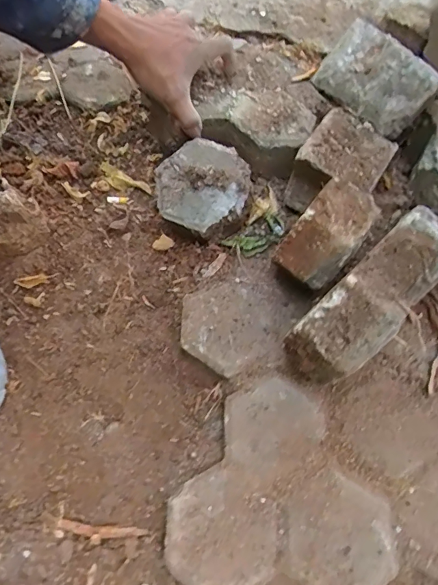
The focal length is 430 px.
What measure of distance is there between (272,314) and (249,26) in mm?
500

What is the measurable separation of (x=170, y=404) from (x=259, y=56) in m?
0.461

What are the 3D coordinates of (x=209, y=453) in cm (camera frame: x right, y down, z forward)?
(-1.0, 15.7, 41.7)

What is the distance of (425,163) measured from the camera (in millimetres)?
495

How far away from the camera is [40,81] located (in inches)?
23.59

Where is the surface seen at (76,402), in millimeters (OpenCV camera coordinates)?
(-146, 113, 439)

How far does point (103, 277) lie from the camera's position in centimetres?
48.4

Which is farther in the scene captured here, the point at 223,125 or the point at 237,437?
the point at 223,125

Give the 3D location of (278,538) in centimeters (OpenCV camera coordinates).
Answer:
(5.0, 20.7, 36.0)

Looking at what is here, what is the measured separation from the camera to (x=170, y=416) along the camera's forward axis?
436 millimetres

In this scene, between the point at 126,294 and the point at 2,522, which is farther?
the point at 126,294

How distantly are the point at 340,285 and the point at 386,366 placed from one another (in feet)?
0.453

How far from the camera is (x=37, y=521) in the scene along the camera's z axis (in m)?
0.387

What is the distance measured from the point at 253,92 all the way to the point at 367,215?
23.9cm

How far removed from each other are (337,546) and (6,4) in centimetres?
54.1

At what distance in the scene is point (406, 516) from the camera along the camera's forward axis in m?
0.376

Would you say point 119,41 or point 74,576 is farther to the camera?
point 119,41

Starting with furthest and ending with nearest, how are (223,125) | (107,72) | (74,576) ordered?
(107,72) → (223,125) → (74,576)

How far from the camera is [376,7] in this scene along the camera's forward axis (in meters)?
0.747

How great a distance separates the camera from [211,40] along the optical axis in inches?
17.93

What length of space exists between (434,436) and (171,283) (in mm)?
308

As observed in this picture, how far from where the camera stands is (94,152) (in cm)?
56.5

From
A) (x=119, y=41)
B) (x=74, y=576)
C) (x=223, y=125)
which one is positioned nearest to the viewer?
(x=74, y=576)
